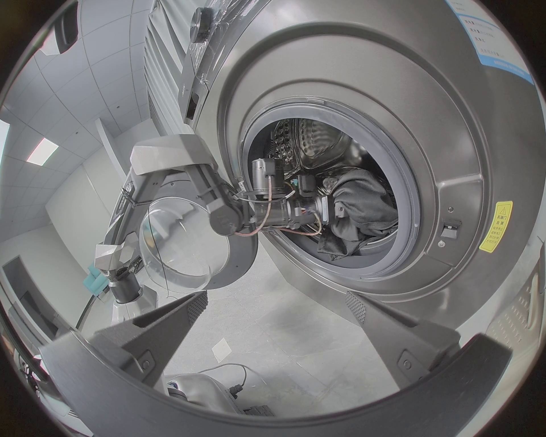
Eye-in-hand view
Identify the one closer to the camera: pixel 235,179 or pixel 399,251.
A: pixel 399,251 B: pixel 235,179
A
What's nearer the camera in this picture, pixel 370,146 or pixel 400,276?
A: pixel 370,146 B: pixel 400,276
A
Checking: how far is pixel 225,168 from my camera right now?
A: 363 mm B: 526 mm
A
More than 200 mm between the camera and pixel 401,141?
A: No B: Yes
A
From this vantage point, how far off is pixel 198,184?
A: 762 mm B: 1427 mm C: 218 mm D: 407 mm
C
